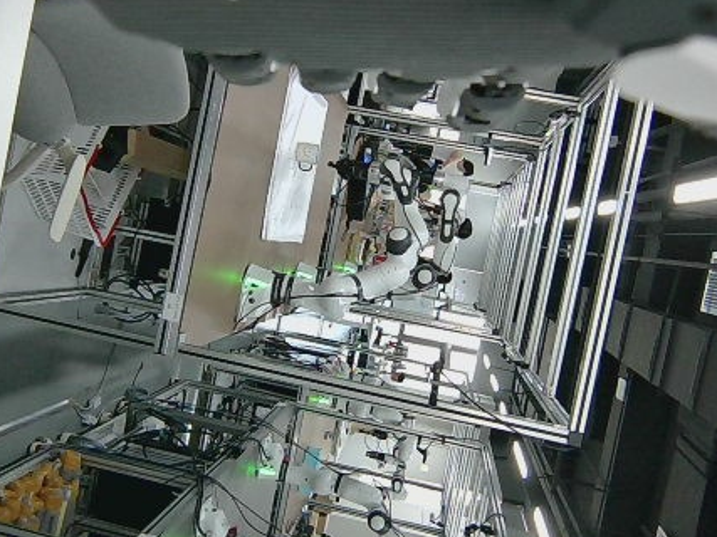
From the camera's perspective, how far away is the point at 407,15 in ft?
0.35

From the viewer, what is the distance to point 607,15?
95 millimetres

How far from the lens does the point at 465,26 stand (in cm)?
10.9

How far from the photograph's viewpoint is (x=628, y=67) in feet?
0.36

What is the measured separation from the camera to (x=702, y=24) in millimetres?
94

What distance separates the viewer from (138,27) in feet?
0.39

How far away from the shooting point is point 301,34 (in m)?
0.11
